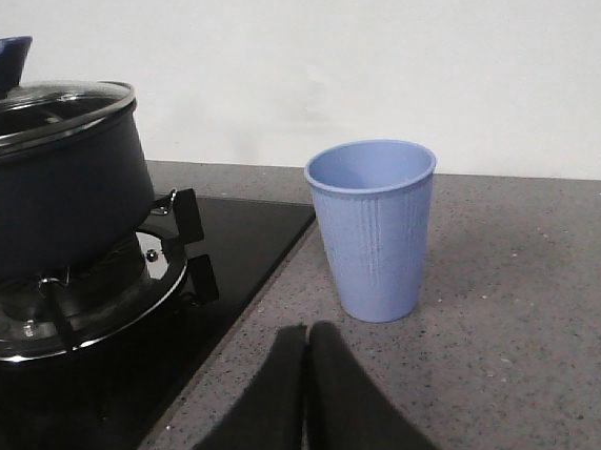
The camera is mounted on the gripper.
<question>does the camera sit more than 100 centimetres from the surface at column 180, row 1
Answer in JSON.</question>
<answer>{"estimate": false}</answer>
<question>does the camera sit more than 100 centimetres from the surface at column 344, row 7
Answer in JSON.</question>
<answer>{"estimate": false}</answer>
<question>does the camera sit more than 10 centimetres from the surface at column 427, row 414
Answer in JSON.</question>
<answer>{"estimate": true}</answer>
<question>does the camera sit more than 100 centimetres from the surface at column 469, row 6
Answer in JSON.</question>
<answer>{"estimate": false}</answer>
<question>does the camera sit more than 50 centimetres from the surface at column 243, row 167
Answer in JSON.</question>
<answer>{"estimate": true}</answer>
